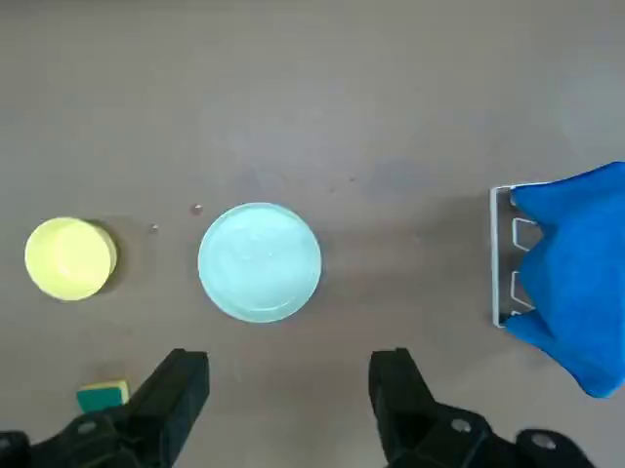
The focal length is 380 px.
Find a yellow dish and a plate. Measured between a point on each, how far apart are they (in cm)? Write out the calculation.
Yellow dish: at (68, 257), depth ≈ 57.0 cm
Plate: at (261, 261), depth ≈ 58.4 cm
Difference across the image ≈ 29.2 cm
Depth difference = 58.4 - 57.0 = 1.4 cm
Straight-line distance = sqrt(difference across the image^2 + depth difference^2) = sqrt(29.2^2 + 1.4^2) = 29.2 cm
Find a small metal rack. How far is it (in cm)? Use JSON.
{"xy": [503, 253], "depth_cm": 59.4}
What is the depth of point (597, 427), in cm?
64.9
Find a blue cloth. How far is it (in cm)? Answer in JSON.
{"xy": [576, 274], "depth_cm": 44.0}
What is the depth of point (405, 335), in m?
0.61
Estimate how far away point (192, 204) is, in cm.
57.2
